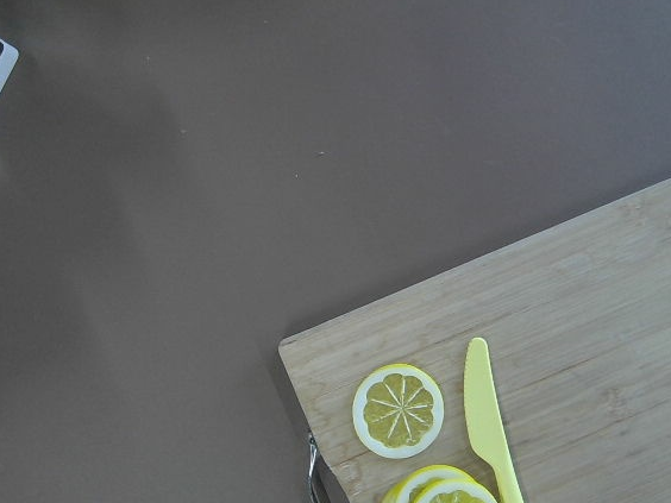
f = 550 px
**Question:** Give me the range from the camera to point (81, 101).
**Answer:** ~36.6 centimetres

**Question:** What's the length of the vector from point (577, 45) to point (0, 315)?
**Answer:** ~42.0 centimetres

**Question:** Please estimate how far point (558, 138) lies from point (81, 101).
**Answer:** ~31.5 centimetres

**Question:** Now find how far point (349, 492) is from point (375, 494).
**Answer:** ~1.7 centimetres

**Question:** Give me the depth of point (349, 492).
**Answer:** ~34.8 centimetres

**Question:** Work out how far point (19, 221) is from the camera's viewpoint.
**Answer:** ~36.5 centimetres

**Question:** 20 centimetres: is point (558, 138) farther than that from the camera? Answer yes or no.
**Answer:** yes

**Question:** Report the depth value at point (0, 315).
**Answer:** ~36.5 centimetres

